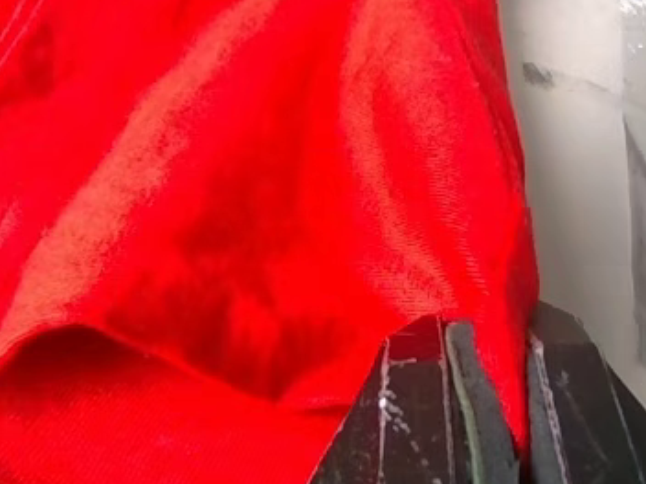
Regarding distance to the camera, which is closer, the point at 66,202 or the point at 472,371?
the point at 472,371

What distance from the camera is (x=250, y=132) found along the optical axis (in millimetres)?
118

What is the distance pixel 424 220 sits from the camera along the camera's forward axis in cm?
10.5

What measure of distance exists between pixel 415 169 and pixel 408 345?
0.04 metres

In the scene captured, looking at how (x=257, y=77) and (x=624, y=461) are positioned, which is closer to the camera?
(x=624, y=461)

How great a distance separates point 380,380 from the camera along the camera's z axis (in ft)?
0.24

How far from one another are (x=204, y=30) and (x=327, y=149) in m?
0.04

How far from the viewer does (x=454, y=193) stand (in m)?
0.10

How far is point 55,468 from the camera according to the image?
10.0cm

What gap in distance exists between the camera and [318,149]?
0.12 m

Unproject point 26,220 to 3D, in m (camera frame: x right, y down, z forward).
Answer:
(-0.043, -0.003, 0.112)

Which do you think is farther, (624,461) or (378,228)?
(378,228)

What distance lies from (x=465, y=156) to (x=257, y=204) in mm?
33

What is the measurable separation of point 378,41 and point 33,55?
6.1 centimetres

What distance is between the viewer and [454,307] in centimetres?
9.7

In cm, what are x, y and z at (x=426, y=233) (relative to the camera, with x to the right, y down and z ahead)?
(1.5, -0.1, 10.4)

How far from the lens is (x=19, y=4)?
0.468 feet

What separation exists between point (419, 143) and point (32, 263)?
0.189 ft

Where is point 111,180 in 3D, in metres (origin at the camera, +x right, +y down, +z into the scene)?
(-0.031, -0.009, 0.111)

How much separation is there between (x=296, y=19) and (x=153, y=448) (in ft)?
0.26

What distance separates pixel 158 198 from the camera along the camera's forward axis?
106 millimetres
